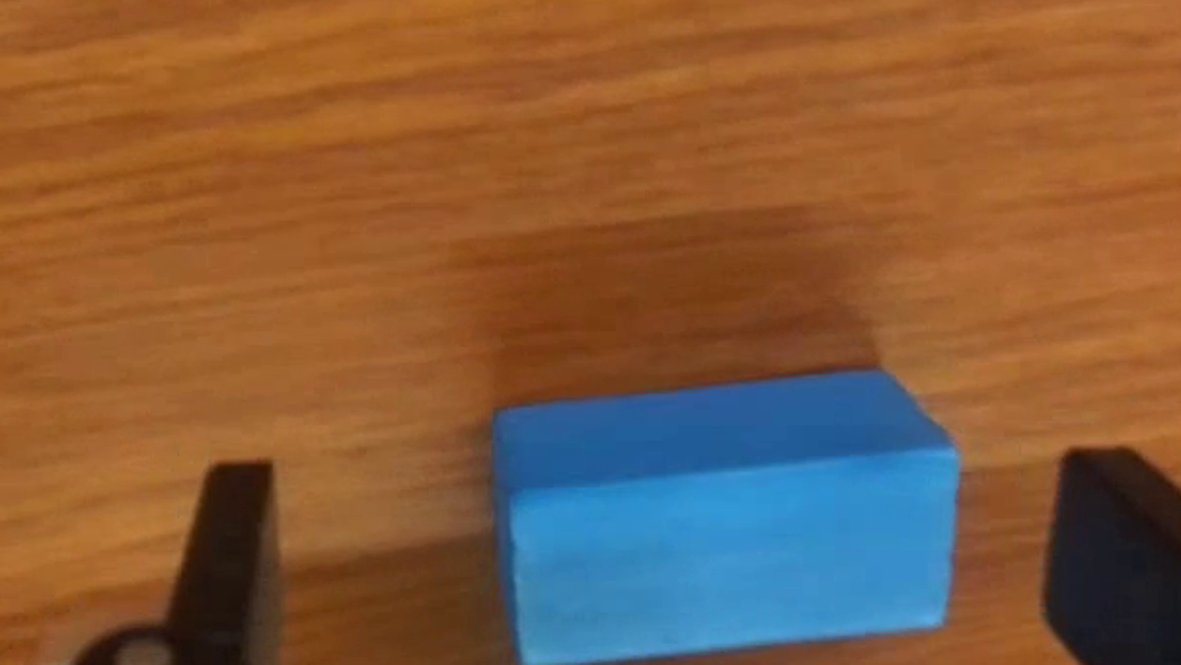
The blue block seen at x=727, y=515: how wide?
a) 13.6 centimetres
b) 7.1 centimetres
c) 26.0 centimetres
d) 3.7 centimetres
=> d
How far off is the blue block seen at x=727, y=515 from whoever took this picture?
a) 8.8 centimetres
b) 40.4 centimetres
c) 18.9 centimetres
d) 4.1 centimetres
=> c
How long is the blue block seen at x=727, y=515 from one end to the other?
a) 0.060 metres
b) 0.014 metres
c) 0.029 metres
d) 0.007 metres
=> a
